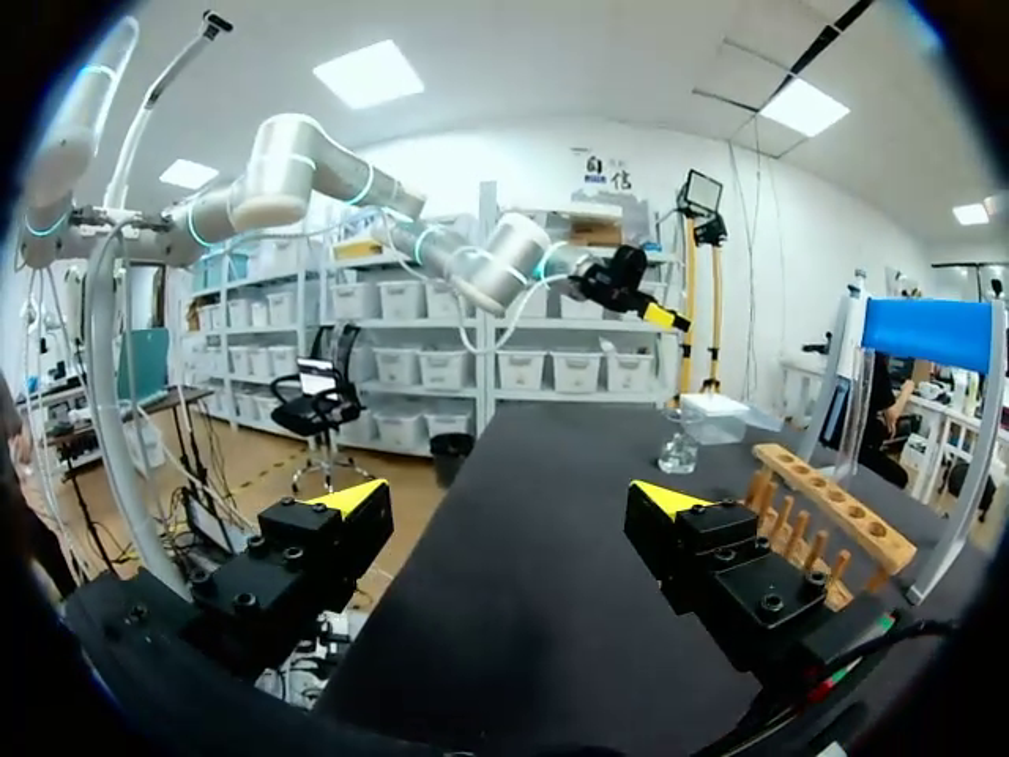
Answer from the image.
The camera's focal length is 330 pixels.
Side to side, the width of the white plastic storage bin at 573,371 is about 25 centimetres.
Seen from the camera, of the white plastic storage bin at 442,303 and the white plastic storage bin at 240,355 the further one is the white plastic storage bin at 240,355.
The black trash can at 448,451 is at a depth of 184 centimetres.
